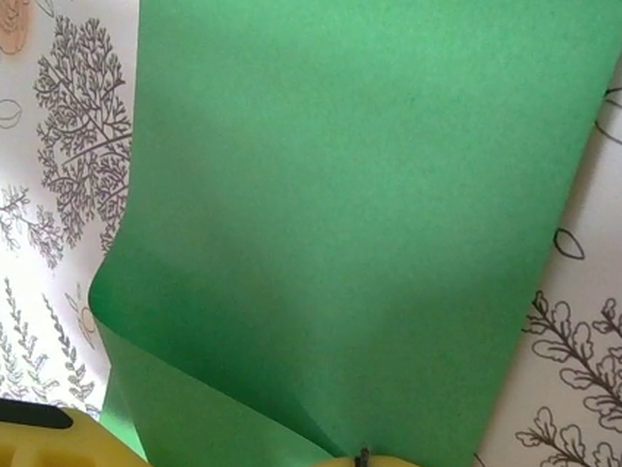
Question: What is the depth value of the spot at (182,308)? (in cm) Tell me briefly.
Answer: The spot at (182,308) is at a depth of 13 centimeters.

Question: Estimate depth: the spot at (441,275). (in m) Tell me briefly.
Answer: The spot at (441,275) has a depth from the camera of 0.08 meters.

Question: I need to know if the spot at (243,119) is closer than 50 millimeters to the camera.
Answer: no

